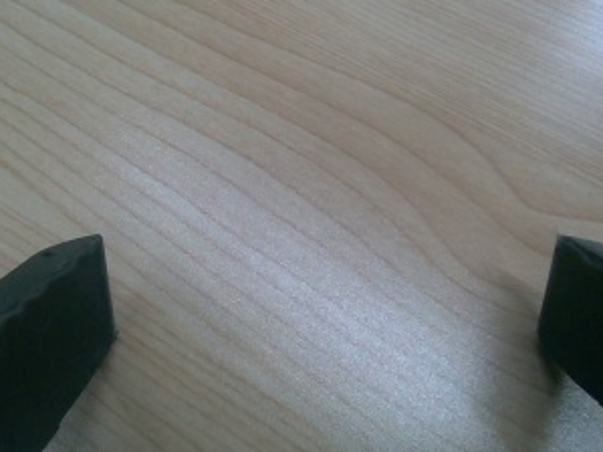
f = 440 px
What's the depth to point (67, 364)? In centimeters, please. 7.0 centimeters
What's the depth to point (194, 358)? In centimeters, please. 9.3 centimeters
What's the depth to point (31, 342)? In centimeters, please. 6.1 centimeters
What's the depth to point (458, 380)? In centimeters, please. 9.3 centimeters
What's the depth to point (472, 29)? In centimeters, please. 14.0 centimeters
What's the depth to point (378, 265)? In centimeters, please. 10.4 centimeters
